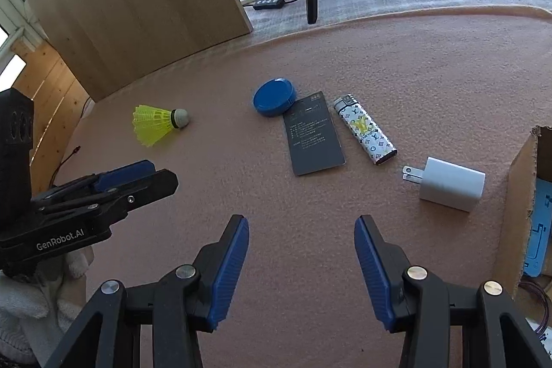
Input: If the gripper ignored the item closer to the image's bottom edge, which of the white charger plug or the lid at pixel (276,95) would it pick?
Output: the lid
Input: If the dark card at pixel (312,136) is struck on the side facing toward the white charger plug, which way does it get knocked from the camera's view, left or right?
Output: left
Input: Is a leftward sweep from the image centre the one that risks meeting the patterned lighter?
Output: no
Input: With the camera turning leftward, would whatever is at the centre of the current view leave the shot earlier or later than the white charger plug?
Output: later
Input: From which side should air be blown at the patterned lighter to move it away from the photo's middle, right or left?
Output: left
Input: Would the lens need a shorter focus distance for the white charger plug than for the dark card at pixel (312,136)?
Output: yes
